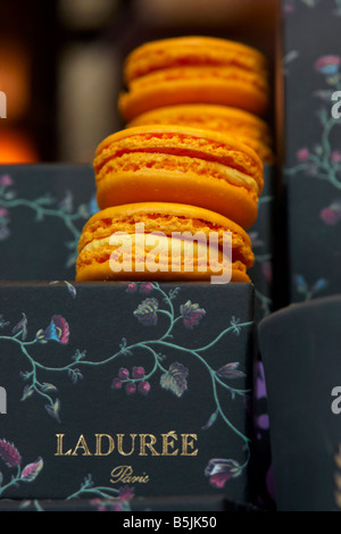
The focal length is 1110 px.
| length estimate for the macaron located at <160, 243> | 4.7 cm |
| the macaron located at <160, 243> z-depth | 30.3 cm |
